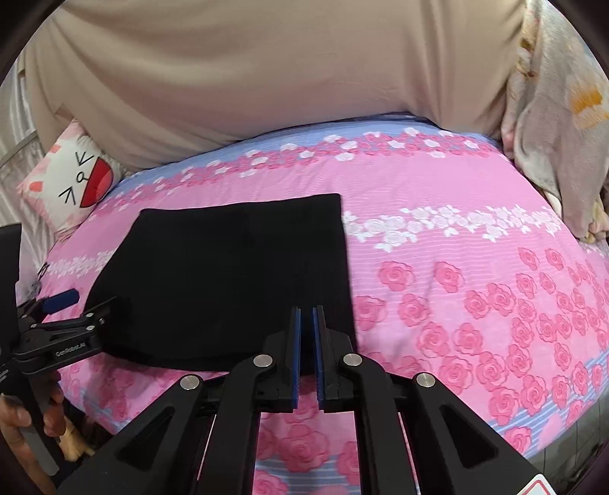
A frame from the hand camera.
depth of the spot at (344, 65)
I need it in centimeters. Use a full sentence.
Relative to the camera, the spot at (344, 65) sits at a depth of 37.6 centimeters.
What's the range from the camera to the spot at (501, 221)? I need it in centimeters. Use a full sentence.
Looking through the camera, the spot at (501, 221) is about 25.2 centimeters away.
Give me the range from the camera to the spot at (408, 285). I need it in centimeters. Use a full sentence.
Measured from the camera, the spot at (408, 285) is 21.7 centimeters away.
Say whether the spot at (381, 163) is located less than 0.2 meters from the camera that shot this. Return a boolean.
False
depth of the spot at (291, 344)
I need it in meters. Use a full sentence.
Seen from the camera, the spot at (291, 344) lies at a depth of 0.083 meters.
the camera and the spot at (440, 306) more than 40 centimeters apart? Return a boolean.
False
